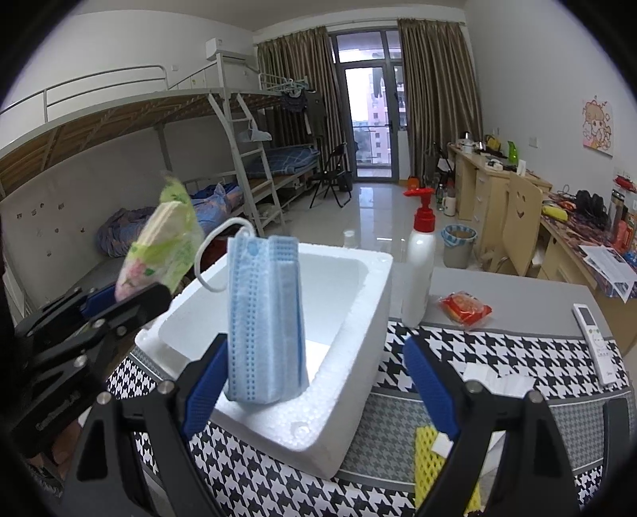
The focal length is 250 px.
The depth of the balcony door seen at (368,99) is 300.3 cm.
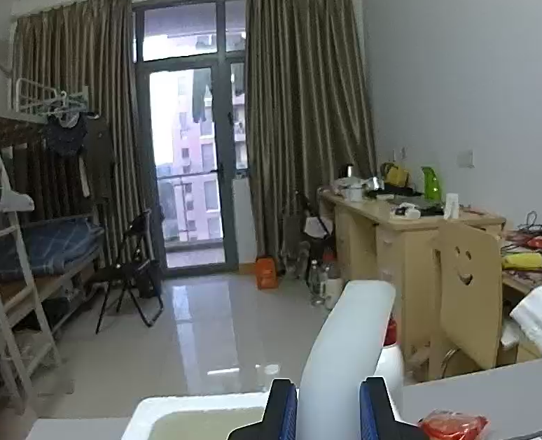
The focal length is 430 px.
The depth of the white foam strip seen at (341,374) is 11.5 cm.
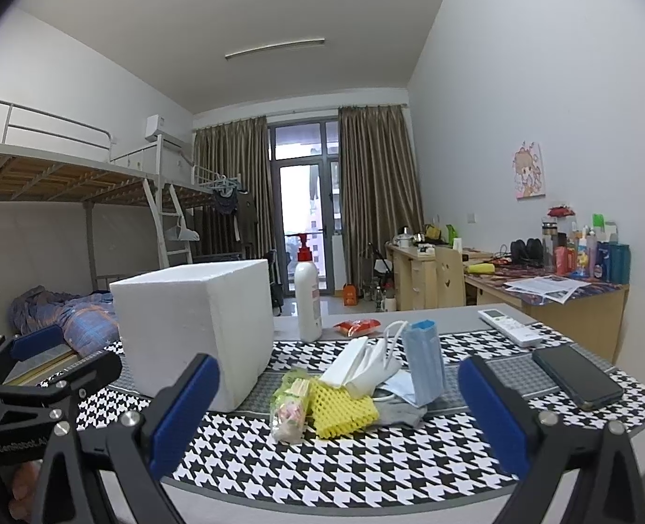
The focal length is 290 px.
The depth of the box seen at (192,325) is 27.7 cm.
